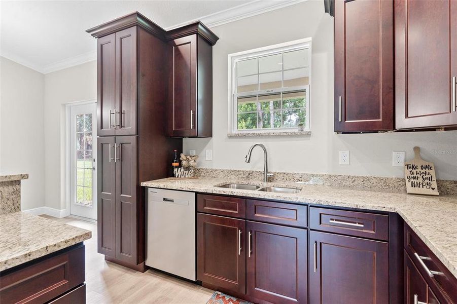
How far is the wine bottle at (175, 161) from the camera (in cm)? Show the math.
Endpoints: (176, 149), (174, 176)
Actual size ≈ 31.3 cm
Size in pixels = √((176 − 174)² + (176 − 149)²) = 27 px
Focal length ≈ 230 px
Distance = focal length × actual size ÷ size in pixels = 230 × 31.3 ÷ 27 = 266.6 cm
